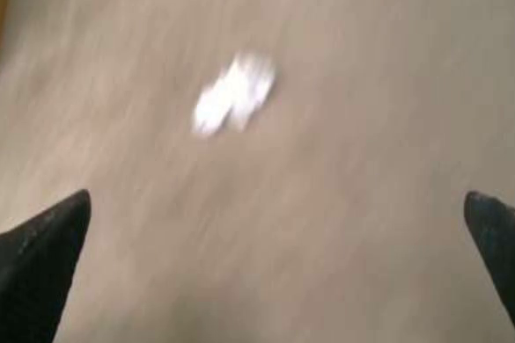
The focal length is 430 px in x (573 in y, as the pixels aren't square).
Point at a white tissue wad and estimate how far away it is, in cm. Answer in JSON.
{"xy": [234, 92], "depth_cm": 62.0}
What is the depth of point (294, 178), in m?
0.545
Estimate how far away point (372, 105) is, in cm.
53.5
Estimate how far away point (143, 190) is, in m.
0.638
